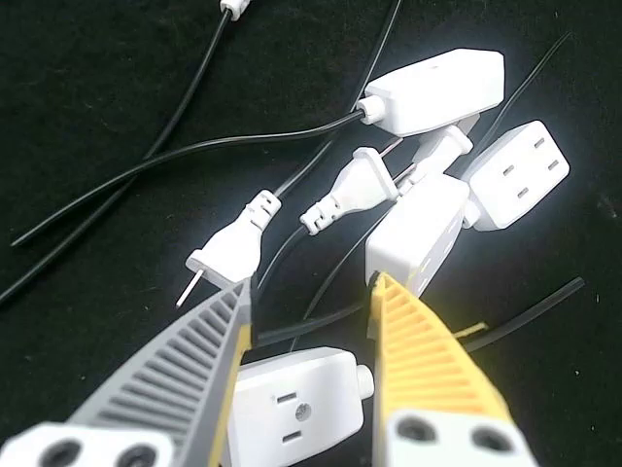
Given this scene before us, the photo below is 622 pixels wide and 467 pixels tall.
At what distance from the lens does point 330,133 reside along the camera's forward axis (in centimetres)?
17.9

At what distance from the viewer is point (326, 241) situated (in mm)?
177

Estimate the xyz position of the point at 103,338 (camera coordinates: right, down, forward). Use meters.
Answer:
(-0.064, 0.036, 0.146)

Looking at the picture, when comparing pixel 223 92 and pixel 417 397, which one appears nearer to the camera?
pixel 417 397

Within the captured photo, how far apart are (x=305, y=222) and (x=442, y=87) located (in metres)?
0.073

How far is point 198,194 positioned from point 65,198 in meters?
0.043

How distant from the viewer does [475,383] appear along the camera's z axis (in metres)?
0.086

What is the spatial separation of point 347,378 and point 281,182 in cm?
7.6

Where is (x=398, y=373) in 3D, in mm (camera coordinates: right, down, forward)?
(20, 30, 91)

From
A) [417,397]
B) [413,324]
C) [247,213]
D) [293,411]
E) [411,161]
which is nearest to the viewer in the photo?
[417,397]

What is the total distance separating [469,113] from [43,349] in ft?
0.565

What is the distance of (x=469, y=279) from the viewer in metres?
0.200

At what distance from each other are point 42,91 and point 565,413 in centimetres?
25.8

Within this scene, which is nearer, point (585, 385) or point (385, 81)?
point (385, 81)

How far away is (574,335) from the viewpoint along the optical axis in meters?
0.219

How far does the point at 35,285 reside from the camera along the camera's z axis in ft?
0.463

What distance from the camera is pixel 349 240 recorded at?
180mm

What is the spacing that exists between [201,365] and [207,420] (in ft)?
0.040

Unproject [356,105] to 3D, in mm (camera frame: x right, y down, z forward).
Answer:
(23, -49, 179)

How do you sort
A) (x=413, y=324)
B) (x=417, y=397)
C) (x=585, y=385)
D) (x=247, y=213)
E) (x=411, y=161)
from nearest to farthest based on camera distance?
(x=417, y=397) < (x=413, y=324) < (x=247, y=213) < (x=411, y=161) < (x=585, y=385)

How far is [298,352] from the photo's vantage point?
0.512ft

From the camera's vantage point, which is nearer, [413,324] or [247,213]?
[413,324]

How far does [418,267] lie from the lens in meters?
0.151
